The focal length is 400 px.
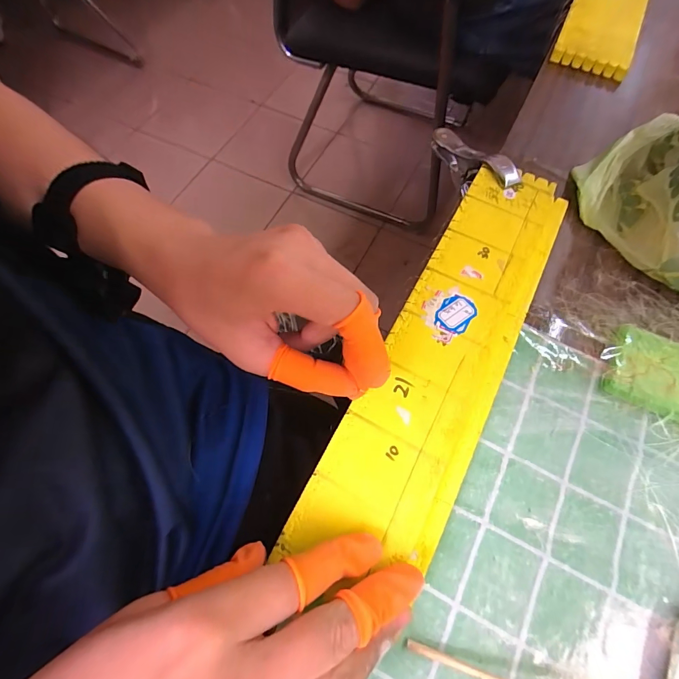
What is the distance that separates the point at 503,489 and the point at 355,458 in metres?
0.099

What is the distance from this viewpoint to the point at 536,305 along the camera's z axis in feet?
1.018

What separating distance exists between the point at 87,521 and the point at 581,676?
0.955 feet

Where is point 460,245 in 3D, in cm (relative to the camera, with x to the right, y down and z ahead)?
(9.3, -7.2, 30.5)

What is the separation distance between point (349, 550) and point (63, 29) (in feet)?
6.656

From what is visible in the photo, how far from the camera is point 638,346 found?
0.934 feet

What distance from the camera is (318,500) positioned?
22.7 centimetres

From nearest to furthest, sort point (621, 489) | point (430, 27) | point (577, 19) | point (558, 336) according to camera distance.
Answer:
1. point (621, 489)
2. point (558, 336)
3. point (577, 19)
4. point (430, 27)

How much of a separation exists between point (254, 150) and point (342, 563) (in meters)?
1.439

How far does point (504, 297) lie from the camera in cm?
28.7

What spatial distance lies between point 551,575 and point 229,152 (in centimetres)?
146.0

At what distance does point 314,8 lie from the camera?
32.05 inches

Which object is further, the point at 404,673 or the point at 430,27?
the point at 430,27

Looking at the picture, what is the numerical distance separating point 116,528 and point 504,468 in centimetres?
24.9

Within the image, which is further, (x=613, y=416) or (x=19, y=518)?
(x=613, y=416)

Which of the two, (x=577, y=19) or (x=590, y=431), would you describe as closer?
(x=590, y=431)

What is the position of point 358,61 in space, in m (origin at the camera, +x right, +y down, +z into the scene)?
(0.040, -0.584, 0.837)

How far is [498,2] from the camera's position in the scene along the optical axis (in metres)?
0.709

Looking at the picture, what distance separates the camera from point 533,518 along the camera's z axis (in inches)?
9.70

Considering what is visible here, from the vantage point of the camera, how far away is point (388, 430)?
0.244m

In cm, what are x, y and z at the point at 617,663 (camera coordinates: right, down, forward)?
(15.2, 17.6, 21.7)

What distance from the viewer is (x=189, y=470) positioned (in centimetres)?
30.6

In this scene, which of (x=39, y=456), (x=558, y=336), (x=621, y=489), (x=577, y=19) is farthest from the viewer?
(x=577, y=19)
